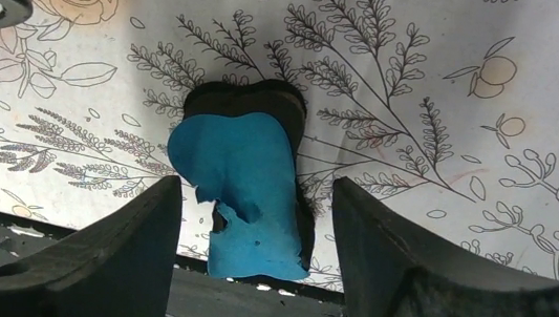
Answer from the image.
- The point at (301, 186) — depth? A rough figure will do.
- 6 inches
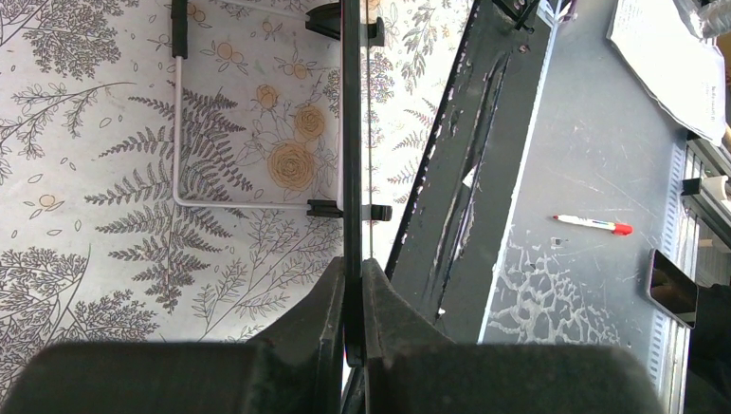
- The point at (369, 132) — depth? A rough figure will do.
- 14 inches
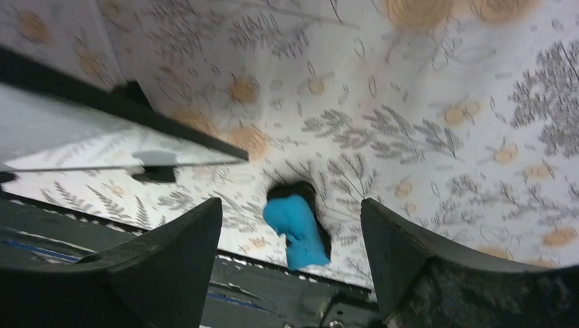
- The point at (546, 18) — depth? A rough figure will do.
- 6 inches
